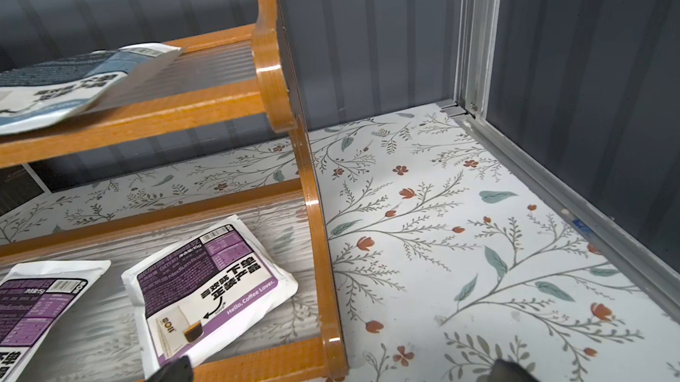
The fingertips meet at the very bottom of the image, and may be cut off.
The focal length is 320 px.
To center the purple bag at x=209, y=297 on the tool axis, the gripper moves 94 millimetres left and 66 millimetres down.
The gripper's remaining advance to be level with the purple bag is 103 millimetres.
